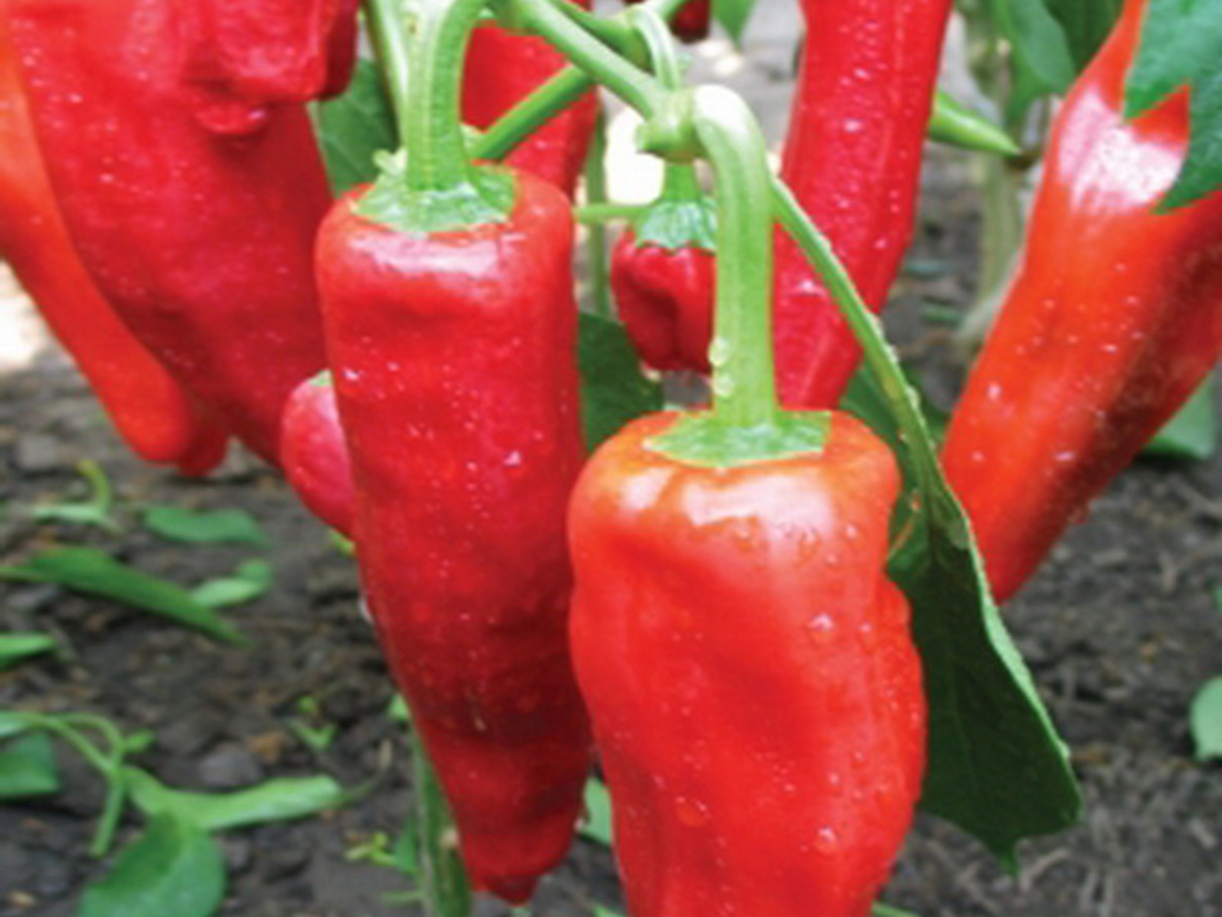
(1) How wide do my fingers need to spread to hold the plant stem at (740, 260)? Give it in centimeters.
Solution: 0.8
(2) how far between the plant stem at (740, 260) and the green sepal at (741, 439)
Give it in centimeters.
Solution: 3.3
(3) The green sepal at (741, 439), the plant stem at (740, 260): bigger?
Solution: plant stem
(4) How long is the broad green leaf at (956, 618)? Give it in centimeters.
Solution: 13.8
(5) How long is the red pepper at (471, 503) physically? Give it in centimeters.
Solution: 12.1
